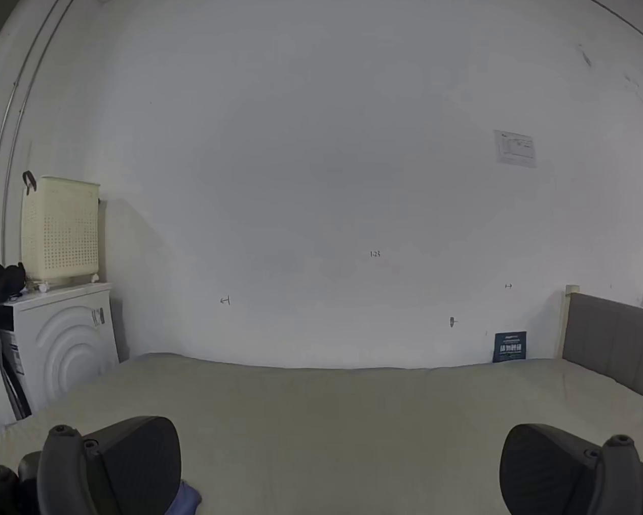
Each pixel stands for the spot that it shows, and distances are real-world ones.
The spot at x=211, y=387 and the spot at x=363, y=181 sit about 97.1 centimeters from each other.
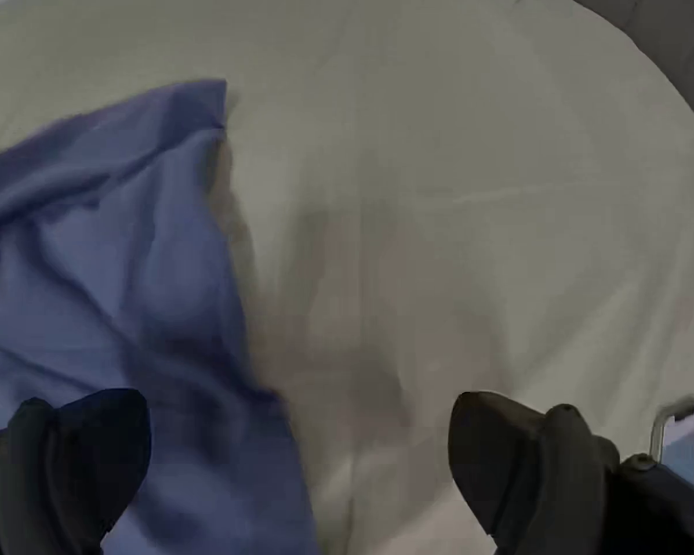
The spot at x=355, y=84 and the spot at x=213, y=138 sit about 9.8 centimeters from each other.
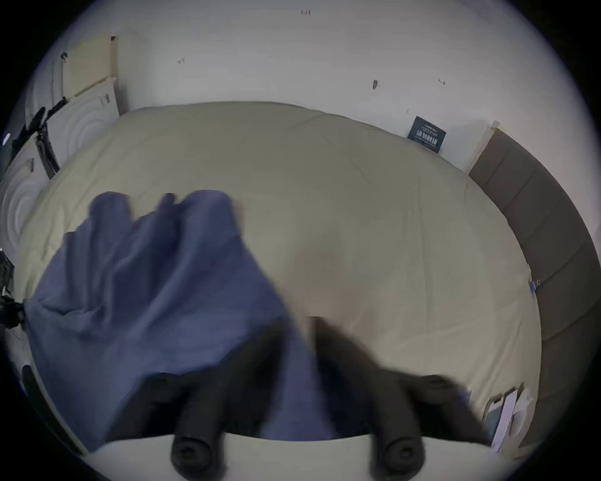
The spot at x=204, y=175 and the spot at x=418, y=166 sit about 51.0 centimeters from each other.
